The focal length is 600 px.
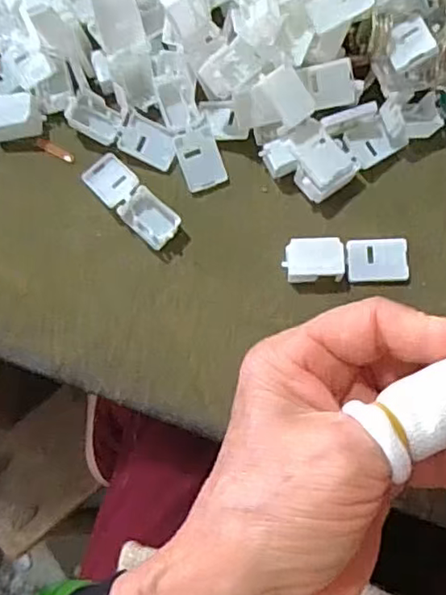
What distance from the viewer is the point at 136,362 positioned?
0.272 metres

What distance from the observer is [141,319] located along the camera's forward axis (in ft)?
0.902

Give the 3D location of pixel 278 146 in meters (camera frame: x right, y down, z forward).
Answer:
(0.025, -0.069, 0.273)

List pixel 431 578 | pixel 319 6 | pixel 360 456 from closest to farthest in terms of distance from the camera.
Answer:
pixel 360 456
pixel 319 6
pixel 431 578

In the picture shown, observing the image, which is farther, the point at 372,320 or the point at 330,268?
the point at 330,268

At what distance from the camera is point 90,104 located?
289 millimetres

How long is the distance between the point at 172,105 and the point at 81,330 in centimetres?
11.6

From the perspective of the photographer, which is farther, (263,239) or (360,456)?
(263,239)

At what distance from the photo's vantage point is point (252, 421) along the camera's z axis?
0.636ft

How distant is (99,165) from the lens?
290mm

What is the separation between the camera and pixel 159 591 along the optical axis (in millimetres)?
194

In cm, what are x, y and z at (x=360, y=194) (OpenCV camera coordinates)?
(6.5, -4.9, 28.3)

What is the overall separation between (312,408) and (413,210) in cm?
13.0

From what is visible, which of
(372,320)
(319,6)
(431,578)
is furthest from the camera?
(431,578)

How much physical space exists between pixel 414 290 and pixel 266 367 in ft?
0.343

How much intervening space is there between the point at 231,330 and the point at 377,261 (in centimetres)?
7.3

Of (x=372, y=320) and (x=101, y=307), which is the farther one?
(x=101, y=307)

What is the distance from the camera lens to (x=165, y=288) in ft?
0.910

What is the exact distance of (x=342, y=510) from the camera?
172mm

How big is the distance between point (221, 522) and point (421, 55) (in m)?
0.207

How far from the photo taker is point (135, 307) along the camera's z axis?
27.6 cm

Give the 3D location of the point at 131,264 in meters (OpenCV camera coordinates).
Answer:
(-0.043, -0.016, 0.281)

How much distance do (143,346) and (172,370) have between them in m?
0.018
